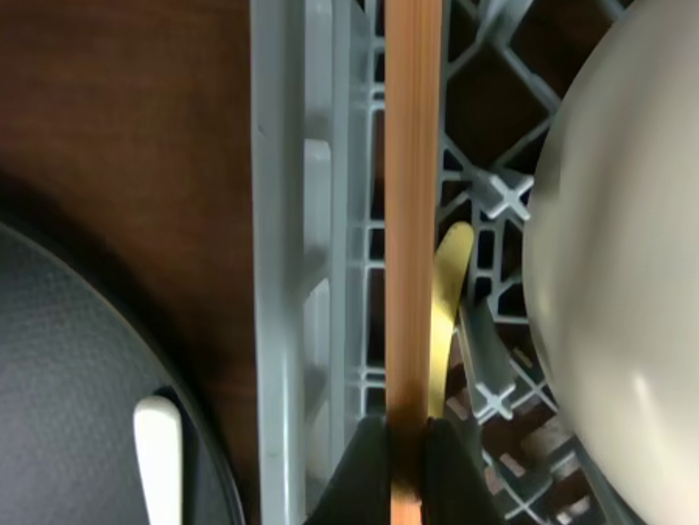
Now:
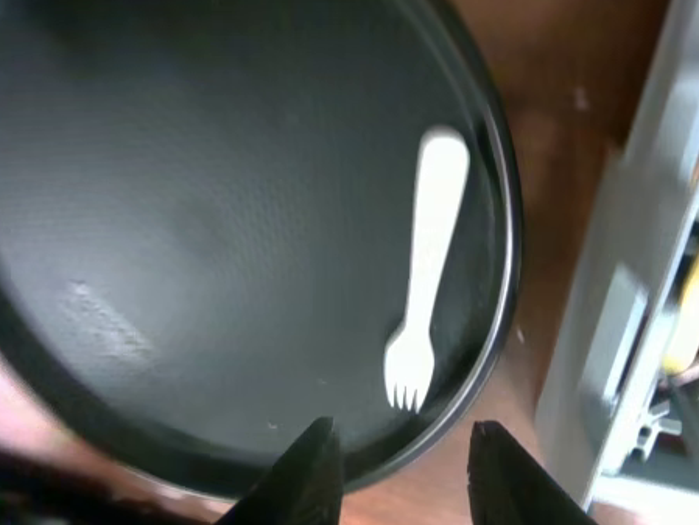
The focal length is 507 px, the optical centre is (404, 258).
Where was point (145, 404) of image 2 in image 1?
out of view
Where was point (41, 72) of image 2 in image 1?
out of view
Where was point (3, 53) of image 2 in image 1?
out of view
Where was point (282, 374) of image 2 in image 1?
out of view
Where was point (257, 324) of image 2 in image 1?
out of view
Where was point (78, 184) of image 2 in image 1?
out of view
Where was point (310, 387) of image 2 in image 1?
out of view
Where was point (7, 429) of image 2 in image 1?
out of view
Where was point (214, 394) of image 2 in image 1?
out of view
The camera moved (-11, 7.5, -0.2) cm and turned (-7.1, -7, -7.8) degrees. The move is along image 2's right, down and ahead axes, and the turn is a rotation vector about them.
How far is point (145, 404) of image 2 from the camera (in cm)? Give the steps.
Match in image 1: out of view, so can't triangulate
Depth by eye ~ 35.4 cm
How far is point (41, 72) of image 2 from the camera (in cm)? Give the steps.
Match in image 1: out of view, so can't triangulate
Depth by eye ~ 29.4 cm
